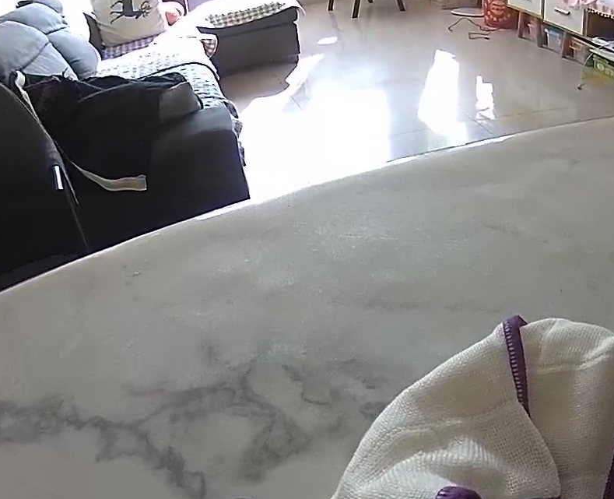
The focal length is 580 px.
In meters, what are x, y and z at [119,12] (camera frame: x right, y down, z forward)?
(-1.019, -1.300, 2.812)

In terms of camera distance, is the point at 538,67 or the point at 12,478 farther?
the point at 538,67

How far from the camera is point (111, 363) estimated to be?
30.4 cm

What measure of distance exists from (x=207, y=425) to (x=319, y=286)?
10.6 cm

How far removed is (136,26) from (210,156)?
2110 mm

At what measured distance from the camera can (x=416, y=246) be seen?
0.344 meters

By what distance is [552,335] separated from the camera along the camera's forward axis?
222mm

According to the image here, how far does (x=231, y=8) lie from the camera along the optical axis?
10.141 feet

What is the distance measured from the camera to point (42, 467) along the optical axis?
0.830 feet

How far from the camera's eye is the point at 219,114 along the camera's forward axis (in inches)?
47.31

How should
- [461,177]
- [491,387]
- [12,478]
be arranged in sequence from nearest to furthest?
1. [491,387]
2. [12,478]
3. [461,177]

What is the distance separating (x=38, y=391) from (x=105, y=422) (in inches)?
2.35

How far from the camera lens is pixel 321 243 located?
1.184 ft

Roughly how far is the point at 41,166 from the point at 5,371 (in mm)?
652

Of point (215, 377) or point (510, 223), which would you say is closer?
point (215, 377)

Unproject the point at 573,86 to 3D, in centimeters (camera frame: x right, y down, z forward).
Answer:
(127.3, -87.0, 259.6)

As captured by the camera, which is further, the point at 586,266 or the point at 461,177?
the point at 461,177

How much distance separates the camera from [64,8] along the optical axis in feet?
8.896

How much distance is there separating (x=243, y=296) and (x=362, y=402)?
0.350 feet

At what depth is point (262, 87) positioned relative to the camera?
298.5 centimetres

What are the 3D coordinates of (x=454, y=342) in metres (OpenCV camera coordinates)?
(0.072, 0.045, 0.275)

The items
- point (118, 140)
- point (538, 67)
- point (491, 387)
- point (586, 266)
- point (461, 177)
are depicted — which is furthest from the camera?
point (538, 67)

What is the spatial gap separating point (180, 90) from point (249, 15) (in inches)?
82.57
